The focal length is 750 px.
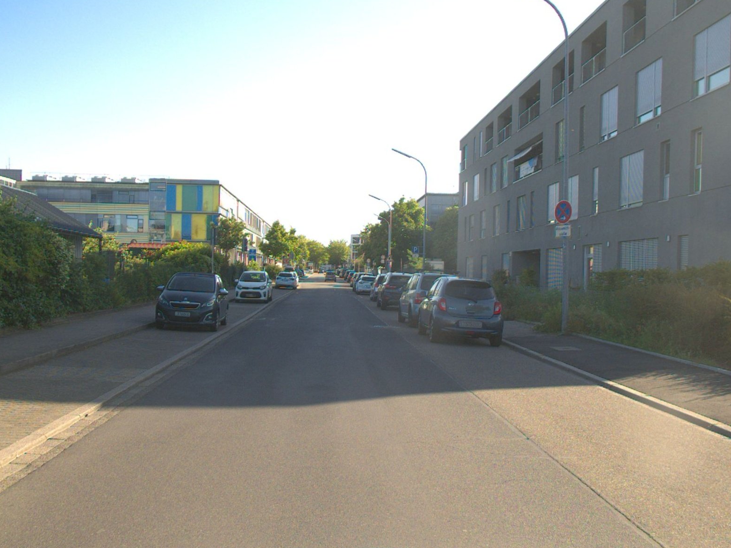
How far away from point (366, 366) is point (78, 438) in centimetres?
625

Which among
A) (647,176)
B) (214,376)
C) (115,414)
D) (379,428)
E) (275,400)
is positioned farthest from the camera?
(647,176)

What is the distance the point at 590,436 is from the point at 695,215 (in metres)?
25.1

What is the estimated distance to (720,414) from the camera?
9084mm

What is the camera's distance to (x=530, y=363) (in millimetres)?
14246

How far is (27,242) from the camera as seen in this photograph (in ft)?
50.3

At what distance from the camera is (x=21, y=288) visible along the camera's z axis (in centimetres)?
1569

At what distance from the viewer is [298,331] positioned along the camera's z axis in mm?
19617

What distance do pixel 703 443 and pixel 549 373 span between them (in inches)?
208

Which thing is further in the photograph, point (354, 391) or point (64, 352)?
point (64, 352)

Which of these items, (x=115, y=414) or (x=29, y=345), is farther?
(x=29, y=345)

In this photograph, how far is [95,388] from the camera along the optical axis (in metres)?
9.56

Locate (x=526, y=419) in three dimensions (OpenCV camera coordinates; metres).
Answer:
(1.75, 1.51, 8.32)

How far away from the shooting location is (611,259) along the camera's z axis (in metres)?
38.6

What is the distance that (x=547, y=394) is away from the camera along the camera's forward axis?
406 inches

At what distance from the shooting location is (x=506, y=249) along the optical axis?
60.2 meters

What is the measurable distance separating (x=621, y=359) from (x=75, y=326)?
11.4 m

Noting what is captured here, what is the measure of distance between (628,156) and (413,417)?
3177cm

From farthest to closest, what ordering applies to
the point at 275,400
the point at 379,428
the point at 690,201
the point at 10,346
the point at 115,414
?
the point at 690,201 > the point at 10,346 > the point at 275,400 > the point at 115,414 > the point at 379,428

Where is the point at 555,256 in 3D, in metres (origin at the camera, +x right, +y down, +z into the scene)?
(11.98, -1.08, 48.13)

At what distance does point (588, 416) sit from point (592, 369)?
4678mm

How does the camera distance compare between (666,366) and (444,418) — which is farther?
(666,366)

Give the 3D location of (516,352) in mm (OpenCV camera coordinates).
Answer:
(3305, 1628, 16648)
